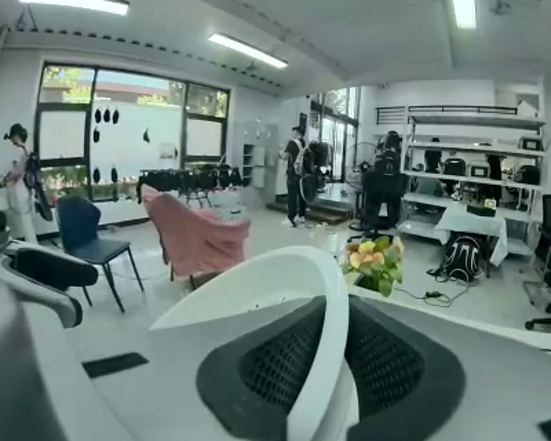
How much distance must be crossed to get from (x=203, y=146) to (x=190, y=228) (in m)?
3.331

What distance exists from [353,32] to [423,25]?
3.026 ft

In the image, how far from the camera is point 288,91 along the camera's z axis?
438.4 centimetres

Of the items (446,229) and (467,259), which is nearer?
(467,259)

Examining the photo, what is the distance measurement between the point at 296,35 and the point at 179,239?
9.625 feet

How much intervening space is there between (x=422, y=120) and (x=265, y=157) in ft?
10.120

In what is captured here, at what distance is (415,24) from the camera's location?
1373 millimetres

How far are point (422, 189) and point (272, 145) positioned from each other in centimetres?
317.9

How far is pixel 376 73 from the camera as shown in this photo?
2795 mm

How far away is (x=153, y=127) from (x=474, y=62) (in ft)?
18.127

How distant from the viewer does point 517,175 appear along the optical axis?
1438mm

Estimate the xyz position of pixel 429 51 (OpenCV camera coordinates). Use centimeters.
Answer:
(199.1, -237.8, 177.8)

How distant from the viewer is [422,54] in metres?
1.903

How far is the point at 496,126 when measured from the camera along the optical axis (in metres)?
1.611

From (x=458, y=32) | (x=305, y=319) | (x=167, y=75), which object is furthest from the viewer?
(x=167, y=75)

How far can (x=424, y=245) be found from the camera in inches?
92.35

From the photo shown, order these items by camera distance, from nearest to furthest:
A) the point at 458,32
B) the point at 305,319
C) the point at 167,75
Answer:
the point at 305,319 < the point at 458,32 < the point at 167,75

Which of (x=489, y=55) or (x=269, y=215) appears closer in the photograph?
(x=489, y=55)

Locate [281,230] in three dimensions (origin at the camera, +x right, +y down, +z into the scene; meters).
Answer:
(0.091, 0.161, 3.249)

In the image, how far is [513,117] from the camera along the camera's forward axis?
122.4 cm

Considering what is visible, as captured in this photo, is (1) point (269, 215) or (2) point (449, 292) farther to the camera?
(1) point (269, 215)

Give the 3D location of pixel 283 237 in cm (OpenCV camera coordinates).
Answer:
(10.2, 24.5, 298.4)

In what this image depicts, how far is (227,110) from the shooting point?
13.956ft
